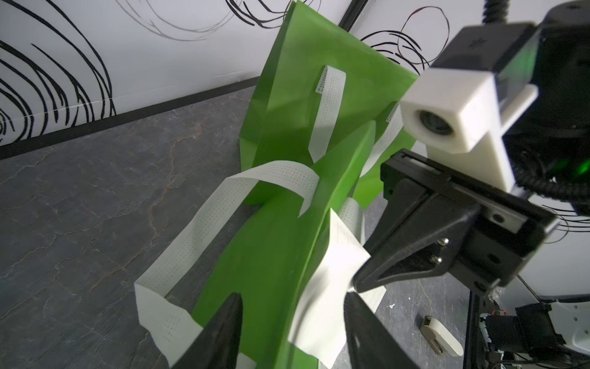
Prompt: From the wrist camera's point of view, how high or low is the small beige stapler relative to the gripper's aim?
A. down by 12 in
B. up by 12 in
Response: A

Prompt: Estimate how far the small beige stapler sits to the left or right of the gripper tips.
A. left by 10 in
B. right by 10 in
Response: B

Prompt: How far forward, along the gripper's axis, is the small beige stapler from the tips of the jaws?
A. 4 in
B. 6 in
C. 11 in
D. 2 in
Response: B

